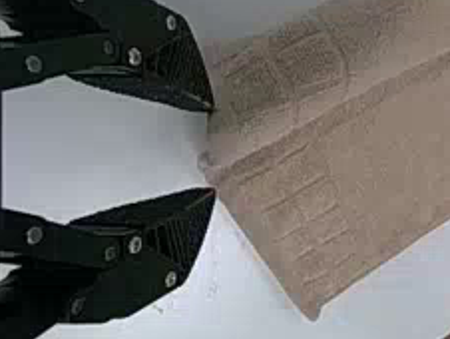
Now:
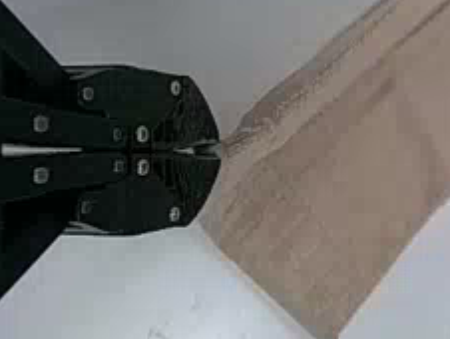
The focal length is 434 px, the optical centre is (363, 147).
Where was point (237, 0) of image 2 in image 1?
out of view
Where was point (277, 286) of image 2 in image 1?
[268, 243]
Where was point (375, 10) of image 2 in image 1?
out of view
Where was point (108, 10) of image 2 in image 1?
out of view
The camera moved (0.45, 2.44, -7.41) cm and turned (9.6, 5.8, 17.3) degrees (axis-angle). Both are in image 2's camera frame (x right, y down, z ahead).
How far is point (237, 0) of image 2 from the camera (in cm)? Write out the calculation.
In image 1: out of view, so can't triangulate
Estimated depth ≈ 31.9 cm
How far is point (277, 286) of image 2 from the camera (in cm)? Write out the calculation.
In image 1: (268, 243)
Lens distortion: small
With the camera's turn undone = (268, 243) rotated by (-9.6, -5.8, -17.3) degrees = (262, 359)
Disparity in y = 359 - 286 = 73 px
Pixels from centre = 359 - 147 = 212 px
Depth = (focal length * move down - pixels from centre * move ahead) / disparity = (434 * 2.44 - 212 * (-7.41)) / 73 = (1058.96 - (-1570.92)) / 73 = 2629.88 / 73 = 36.0 cm
